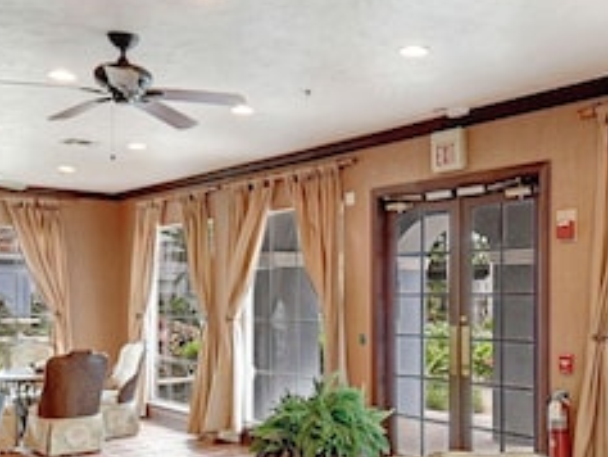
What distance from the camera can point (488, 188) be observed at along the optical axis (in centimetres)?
565

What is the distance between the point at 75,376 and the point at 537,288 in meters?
4.29

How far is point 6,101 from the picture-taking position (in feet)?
18.2

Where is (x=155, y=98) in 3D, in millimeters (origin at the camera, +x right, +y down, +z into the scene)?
(-757, -656, 4274)

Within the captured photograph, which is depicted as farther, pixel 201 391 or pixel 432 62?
pixel 201 391

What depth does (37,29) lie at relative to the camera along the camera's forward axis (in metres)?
4.11

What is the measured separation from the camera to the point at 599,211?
15.3 feet

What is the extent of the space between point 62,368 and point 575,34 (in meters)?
5.25

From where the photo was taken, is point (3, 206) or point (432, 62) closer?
point (432, 62)

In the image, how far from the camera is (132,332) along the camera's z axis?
9671 mm

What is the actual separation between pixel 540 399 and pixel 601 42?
2.31m

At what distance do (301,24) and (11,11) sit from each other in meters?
1.34

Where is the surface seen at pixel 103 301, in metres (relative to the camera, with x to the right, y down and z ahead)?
(-2.46, 0.95, 10.01)

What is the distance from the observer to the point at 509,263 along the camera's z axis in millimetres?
5502

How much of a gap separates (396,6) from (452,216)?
2.49m

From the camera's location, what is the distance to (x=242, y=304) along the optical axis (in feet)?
25.9

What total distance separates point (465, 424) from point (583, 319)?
1467mm

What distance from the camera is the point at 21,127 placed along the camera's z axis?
6347mm

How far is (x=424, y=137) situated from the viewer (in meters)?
6.07

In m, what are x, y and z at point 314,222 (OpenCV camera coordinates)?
(0.11, -0.03, 6.96)
